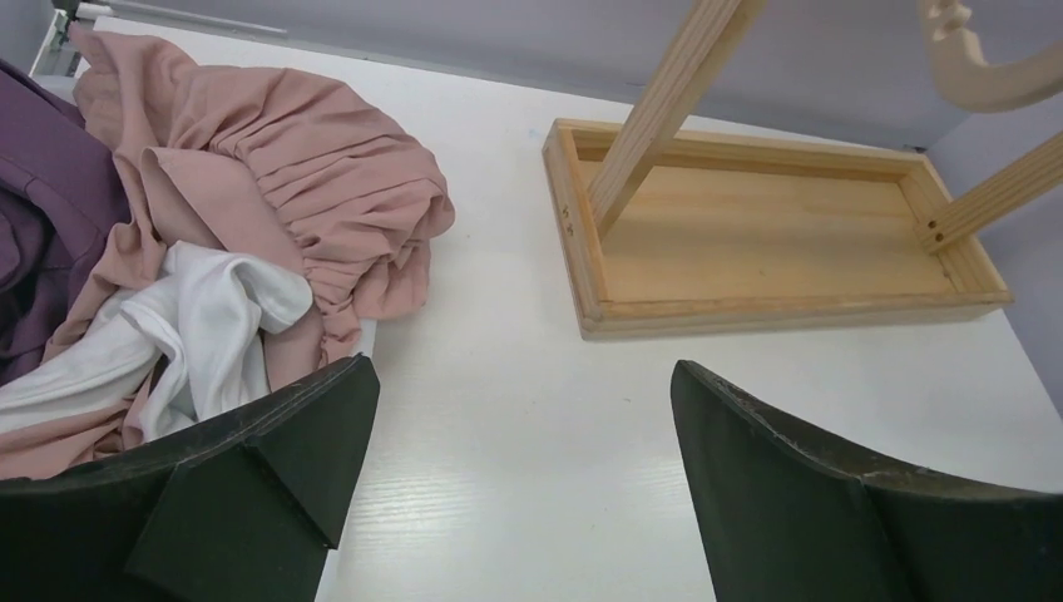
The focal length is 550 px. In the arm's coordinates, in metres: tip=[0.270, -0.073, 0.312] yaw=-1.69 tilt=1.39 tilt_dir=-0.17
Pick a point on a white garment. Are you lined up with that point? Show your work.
White garment: at (207, 326)
Going straight down, the gripper lands at: (419, 514)
Offset right in the picture ≈ -0.136 m
Offset up in the picture ≈ 0.071 m
Picture right, in the arm's axes = (cos(yaw), sin(yaw)) = (cos(-1.69), sin(-1.69)) = (-0.119, -0.993)
Picture up, in the arm's axes = (-sin(yaw), cos(yaw)) = (0.993, -0.119)
Move = offset right × picture right + offset up × picture up = -0.136 × (-0.119, -0.993) + 0.071 × (0.993, -0.119) = (0.087, 0.127) m
Goal = tip + move = (0.270, -0.073) + (0.087, 0.127) = (0.357, 0.054) m
Length of the move = √(0.087² + 0.127²) = 0.154 m
Lined up (within 0.02 m)? 0.154 ≥ 0.02, so no
